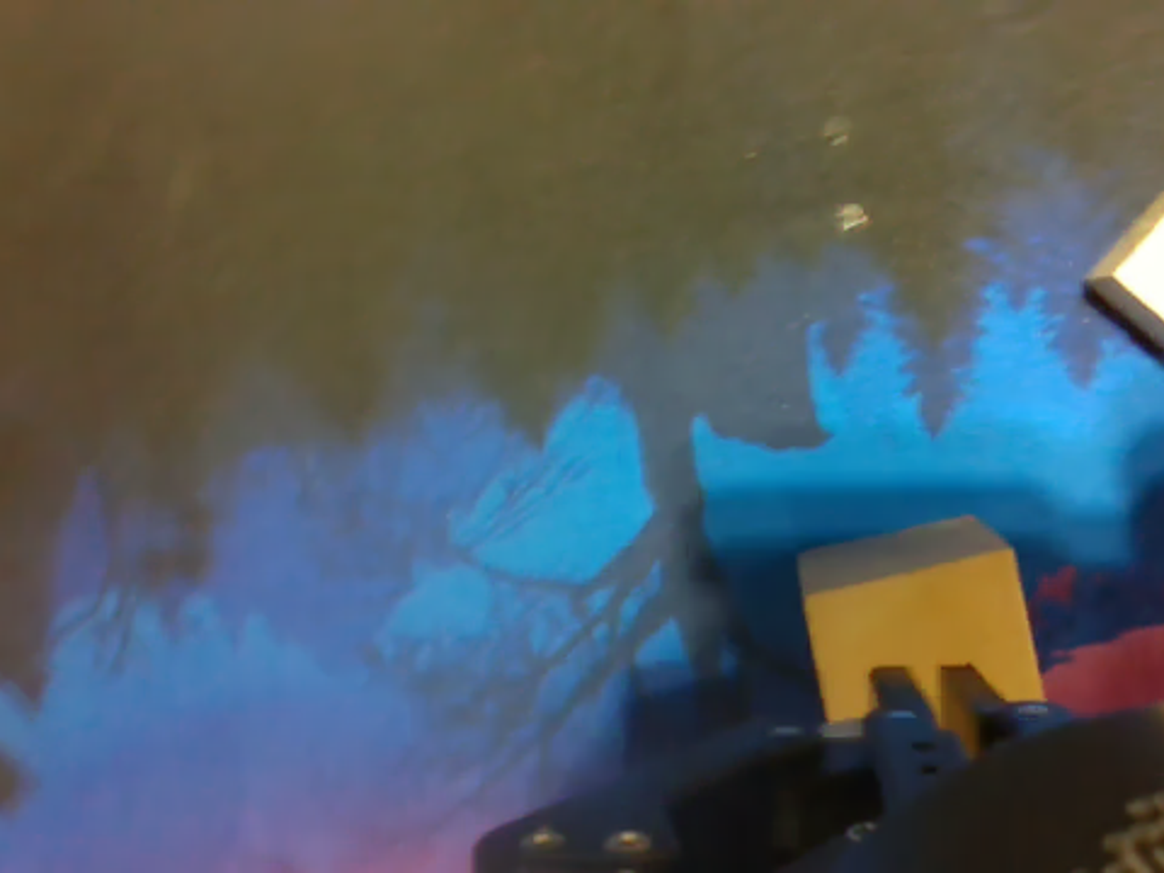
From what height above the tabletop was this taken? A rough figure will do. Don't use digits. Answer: two hundred eighty-nine millimetres
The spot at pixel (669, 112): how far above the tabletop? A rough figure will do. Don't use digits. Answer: zero millimetres
